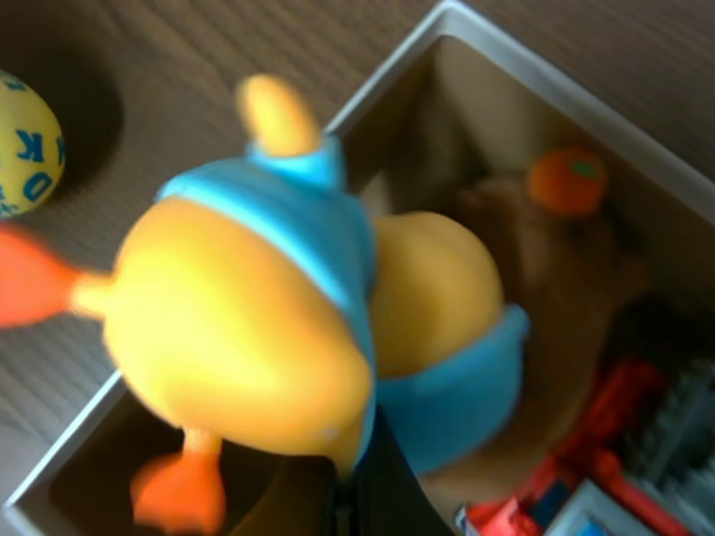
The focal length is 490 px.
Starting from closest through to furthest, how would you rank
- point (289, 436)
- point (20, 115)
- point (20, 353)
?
1. point (289, 436)
2. point (20, 115)
3. point (20, 353)

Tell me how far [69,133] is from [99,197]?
3.8cm

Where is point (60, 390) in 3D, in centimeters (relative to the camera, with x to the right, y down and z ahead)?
(-14.1, 5.8, 22.3)

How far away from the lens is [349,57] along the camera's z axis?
0.242 m

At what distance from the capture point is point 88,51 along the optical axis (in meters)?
0.241

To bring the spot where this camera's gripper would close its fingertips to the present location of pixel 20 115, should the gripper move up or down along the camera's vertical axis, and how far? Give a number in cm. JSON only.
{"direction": "up", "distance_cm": 9.6}

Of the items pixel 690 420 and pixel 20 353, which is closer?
pixel 690 420

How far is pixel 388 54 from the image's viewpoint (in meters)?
0.243

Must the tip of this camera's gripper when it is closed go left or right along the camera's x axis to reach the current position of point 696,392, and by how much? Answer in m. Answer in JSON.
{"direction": "right", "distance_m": 0.106}

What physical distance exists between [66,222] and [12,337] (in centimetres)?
6.1

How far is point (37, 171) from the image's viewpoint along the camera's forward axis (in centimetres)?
19.7

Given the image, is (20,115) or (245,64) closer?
(20,115)

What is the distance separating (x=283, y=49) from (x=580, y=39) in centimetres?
14.9

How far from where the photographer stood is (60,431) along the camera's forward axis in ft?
0.727

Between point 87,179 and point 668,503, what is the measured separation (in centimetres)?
26.7

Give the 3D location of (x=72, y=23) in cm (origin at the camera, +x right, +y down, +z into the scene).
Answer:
(-14.8, -12.7, 24.3)

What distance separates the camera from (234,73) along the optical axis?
24.1cm

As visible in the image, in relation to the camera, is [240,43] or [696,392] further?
[240,43]

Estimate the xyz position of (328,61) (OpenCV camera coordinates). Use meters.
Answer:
(-0.015, -0.104, 0.242)

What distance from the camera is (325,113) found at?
23.9 cm

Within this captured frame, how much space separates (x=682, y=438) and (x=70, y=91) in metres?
0.296

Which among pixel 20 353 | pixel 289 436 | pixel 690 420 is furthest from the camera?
pixel 20 353

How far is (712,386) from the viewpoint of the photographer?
14.8 centimetres

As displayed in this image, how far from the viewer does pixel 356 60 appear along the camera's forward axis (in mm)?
242

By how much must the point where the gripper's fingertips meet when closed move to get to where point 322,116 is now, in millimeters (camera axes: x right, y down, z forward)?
(-14, -109, 144)

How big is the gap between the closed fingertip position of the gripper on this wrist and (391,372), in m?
0.019

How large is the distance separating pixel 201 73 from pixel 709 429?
0.830 feet
